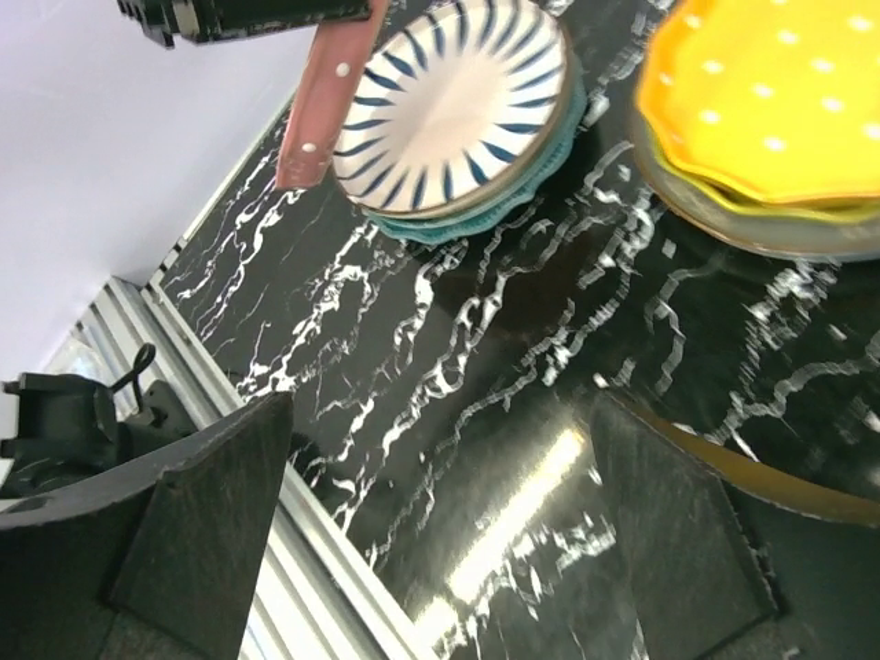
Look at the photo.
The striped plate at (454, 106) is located 13.1 in from the end effector's fingertips.
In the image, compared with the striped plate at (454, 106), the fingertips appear lower.
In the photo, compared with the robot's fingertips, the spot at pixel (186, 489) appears lower.
